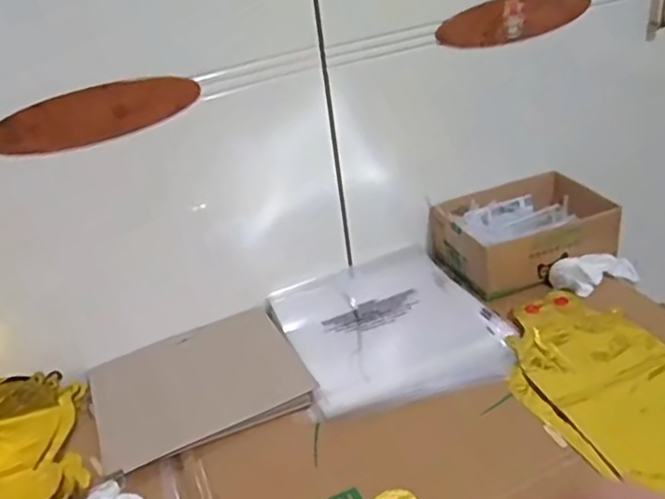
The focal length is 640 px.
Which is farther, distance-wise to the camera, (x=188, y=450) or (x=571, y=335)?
(x=571, y=335)

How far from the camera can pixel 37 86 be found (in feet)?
2.29

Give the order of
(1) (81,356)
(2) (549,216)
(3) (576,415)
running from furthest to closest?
(2) (549,216) > (1) (81,356) > (3) (576,415)

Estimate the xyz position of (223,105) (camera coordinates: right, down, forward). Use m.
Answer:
(-0.116, -0.153, 0.675)

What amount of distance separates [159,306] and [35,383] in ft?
0.48

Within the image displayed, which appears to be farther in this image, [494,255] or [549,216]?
[549,216]

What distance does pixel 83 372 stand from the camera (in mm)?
690

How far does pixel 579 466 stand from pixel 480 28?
1.499 ft

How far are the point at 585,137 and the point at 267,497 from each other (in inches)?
40.86

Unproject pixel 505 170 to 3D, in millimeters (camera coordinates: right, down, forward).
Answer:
(370, -169, 1358)

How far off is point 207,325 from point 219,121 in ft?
0.77

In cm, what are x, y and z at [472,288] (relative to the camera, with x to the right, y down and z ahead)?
(16.4, 4.6, 74.9)

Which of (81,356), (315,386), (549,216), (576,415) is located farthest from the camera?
(549,216)

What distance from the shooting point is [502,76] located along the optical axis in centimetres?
131.3

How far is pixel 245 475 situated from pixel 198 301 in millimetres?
238

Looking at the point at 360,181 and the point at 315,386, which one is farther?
the point at 360,181

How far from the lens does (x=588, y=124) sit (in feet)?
4.18

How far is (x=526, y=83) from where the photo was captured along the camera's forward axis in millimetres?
1287

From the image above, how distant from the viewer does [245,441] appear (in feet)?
1.92

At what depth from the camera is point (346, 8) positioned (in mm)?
673

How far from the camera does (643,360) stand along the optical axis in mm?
610

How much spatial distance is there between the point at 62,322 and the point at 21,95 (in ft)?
0.82

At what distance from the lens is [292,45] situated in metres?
0.66
